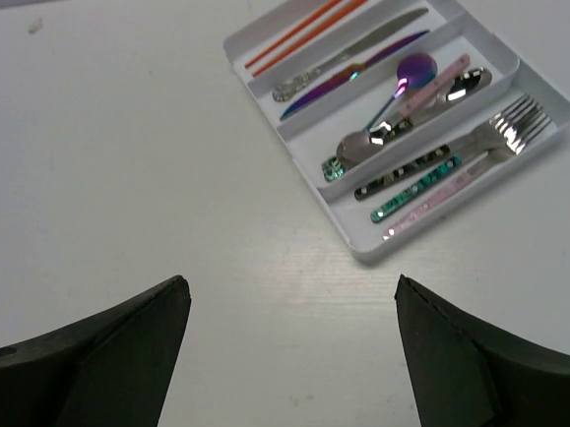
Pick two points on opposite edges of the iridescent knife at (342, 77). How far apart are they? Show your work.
Actual size ≈ 19.3 cm
Edge pixels: (282, 115), (410, 35)
Apparent size = √((410 − 282)² + (115 − 35)²) = 151 px
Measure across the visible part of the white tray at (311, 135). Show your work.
Actual size ≈ 27.1 cm
Edge pixels: (291, 155), (488, 30)
Apparent size = √((488 − 291)² + (155 − 30)²) = 233 px
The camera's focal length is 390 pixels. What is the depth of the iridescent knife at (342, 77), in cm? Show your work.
Depth = focal length × actual size ÷ apparent size = 390 × 19.3 ÷ 151 = 49.8 cm
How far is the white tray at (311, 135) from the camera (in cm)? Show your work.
Depth = focal length × actual size ÷ apparent size = 390 × 27.1 ÷ 233 = 45.4 cm
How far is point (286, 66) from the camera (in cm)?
49.7
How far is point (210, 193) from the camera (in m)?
0.483
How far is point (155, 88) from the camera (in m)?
0.551
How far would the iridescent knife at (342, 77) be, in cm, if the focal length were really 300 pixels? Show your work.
Depth = focal length × actual size ÷ apparent size = 300 × 19.3 ÷ 151 = 38.3 cm
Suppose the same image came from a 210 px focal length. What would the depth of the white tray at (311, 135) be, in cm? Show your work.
Depth = focal length × actual size ÷ apparent size = 210 × 27.1 ÷ 233 = 24.4 cm
